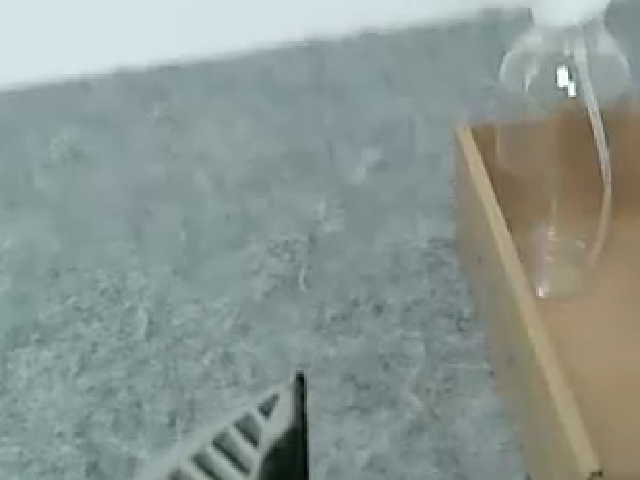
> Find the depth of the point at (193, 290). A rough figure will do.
approximately 41cm
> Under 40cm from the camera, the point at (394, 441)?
yep
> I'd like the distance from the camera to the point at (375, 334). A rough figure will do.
approximately 38cm
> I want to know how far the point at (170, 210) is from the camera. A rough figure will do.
approximately 46cm
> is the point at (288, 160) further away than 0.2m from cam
yep
